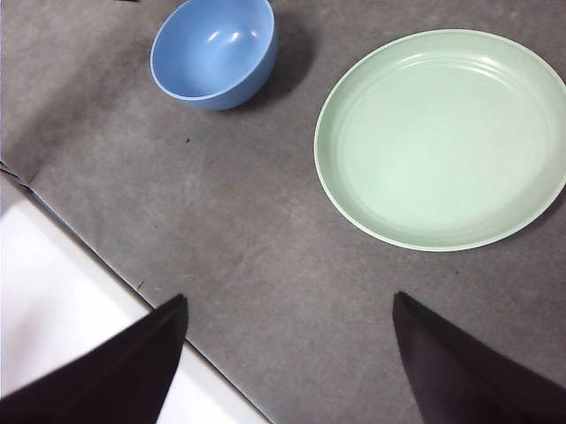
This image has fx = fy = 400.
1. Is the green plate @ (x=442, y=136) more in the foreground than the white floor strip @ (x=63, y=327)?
Yes.
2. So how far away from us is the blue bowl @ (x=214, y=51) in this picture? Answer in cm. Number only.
45.9
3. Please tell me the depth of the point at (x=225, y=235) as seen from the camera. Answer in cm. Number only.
38.4
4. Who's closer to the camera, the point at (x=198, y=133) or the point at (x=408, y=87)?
point at (x=408, y=87)
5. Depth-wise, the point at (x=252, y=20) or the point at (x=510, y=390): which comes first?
point at (x=510, y=390)
